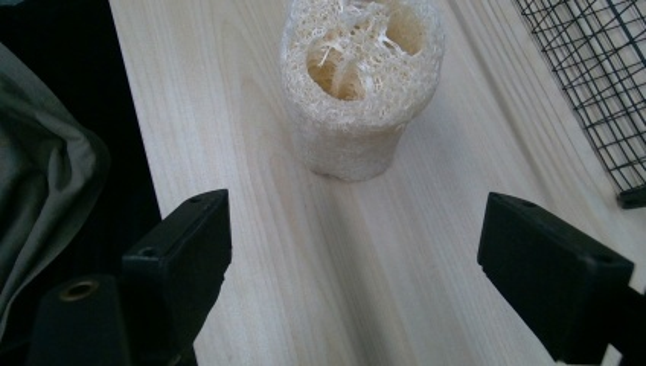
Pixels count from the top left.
depth to the loofah @ column 358, row 84	4.7 in
far object the surface at column 230, row 139 vs the surface at column 69, row 288	the surface at column 230, row 139
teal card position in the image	not in frame
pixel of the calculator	no calculator in view
